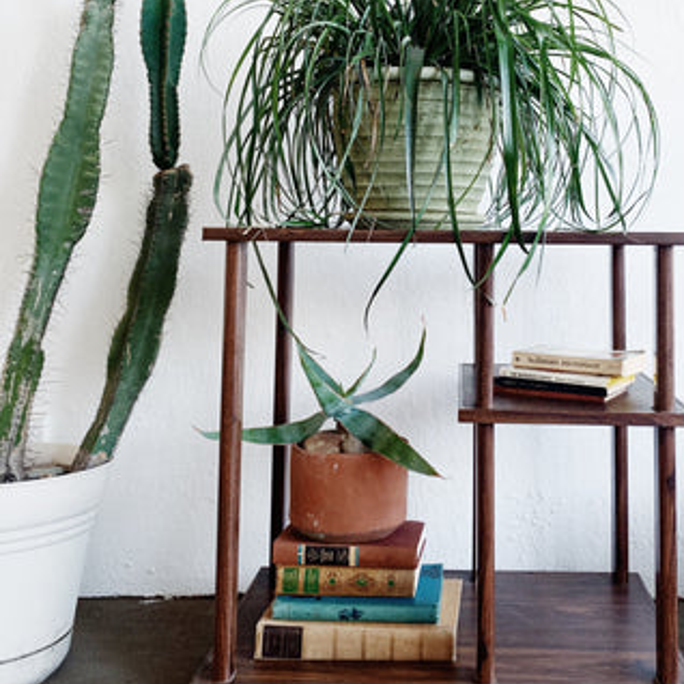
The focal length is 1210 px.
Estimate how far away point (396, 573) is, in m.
1.456
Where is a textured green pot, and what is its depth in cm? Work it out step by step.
Position in the image: (429, 158)
Edge pixels: (368, 224), (476, 89)
Size in pixels = sqrt((476 - 368)^2 + (224 - 89)^2) = 173 px
Real size: about 20.6 cm
Depth = focal length * real size / size in pixels = 1210 * 20.6 / 173 = 144.1 cm
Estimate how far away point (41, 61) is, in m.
1.855
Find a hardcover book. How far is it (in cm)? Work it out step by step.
Position in the image: (362, 637)
Edge pixels: (254, 646), (454, 631)
Size in pixels = sqrt((454 - 254)^2 + (646 - 631)^2) = 201 px
Real size: about 23.9 cm
Depth = focal length * real size / size in pixels = 1210 * 23.9 / 201 = 143.9 cm
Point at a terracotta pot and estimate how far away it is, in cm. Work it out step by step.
Position in the image: (345, 495)
Edge pixels: (289, 489), (405, 502)
Size in pixels = sqrt((405 - 289)^2 + (502 - 489)^2) = 117 px
Real size: about 14.2 cm
Depth = focal length * real size / size in pixels = 1210 * 14.2 / 117 = 146.9 cm
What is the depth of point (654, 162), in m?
1.803
